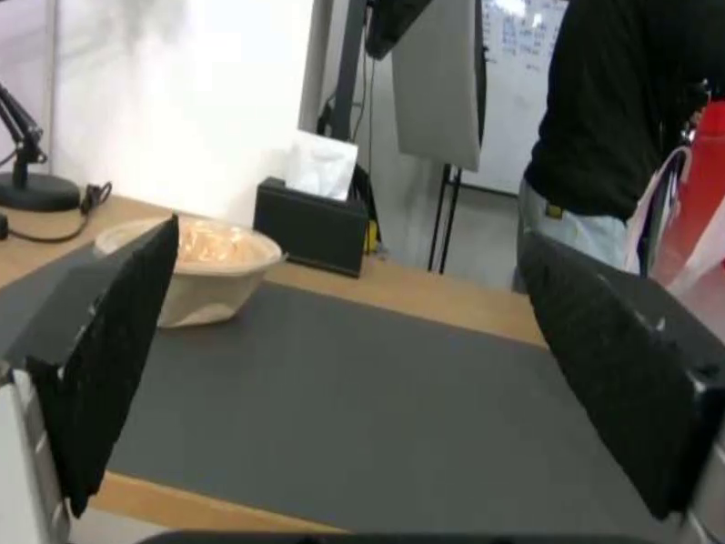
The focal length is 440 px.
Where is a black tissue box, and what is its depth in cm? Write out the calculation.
Location: (318, 231)
Opposite edges: (255, 212), (363, 241)
Size in pixels = sqrt((363 - 255)**2 + (241 - 212)**2) = 112 px
True size ~ 19.2 cm
Distance = focal length * true size / size in pixels = 440 * 19.2 / 112 = 75.4 cm
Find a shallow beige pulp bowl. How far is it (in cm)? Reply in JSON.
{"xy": [218, 286], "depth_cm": 46.9}
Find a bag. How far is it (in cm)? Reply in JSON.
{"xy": [703, 251], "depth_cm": 38.9}
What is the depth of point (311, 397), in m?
0.427
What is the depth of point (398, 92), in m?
2.121
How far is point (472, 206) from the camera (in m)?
2.980
